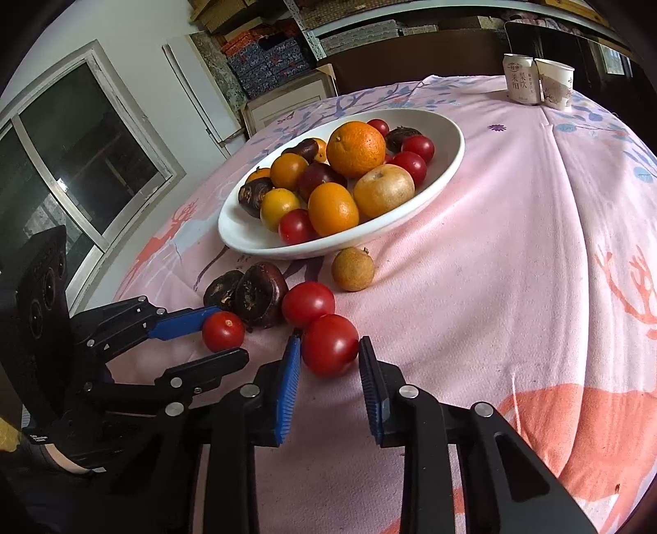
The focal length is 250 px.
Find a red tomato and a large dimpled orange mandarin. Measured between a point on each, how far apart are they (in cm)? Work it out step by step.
Red tomato: pixel (329, 341), depth ≈ 11.8 cm
Large dimpled orange mandarin: pixel (357, 147), depth ≈ 16.1 cm
Gap in the image plane ≈ 12.5 cm
Depth gap = 16.1 - 11.8 = 4.3 cm
Distance = sqrt(gap in the image plane^2 + depth gap^2) = sqrt(12.5^2 + 4.3^2) = 13.2 cm
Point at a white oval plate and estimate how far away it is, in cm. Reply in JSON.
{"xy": [242, 232], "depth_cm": 22.8}
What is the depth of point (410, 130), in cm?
21.2
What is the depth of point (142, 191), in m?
1.033
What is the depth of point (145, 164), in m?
1.022
